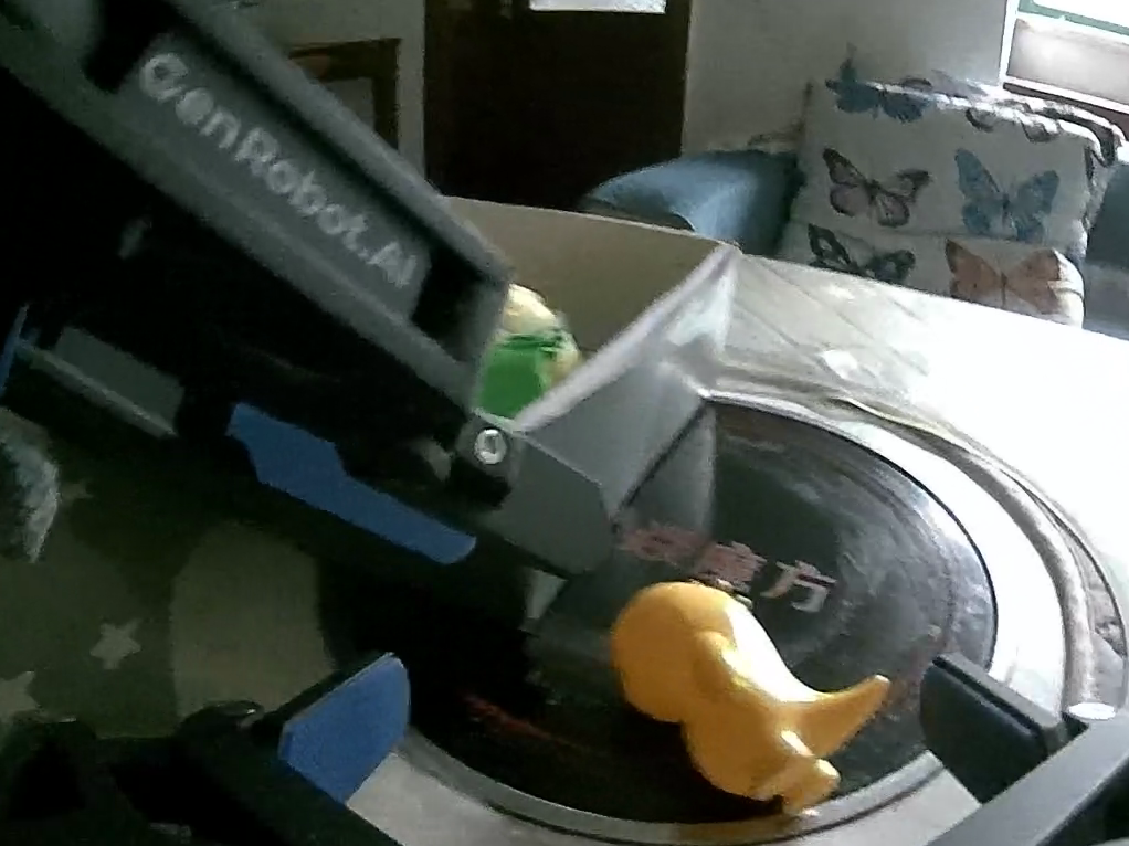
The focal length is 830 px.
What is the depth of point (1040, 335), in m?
0.491
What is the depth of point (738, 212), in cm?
140.7
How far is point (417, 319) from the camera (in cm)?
8.3
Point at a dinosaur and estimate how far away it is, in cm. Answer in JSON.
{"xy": [729, 691], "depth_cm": 18.4}
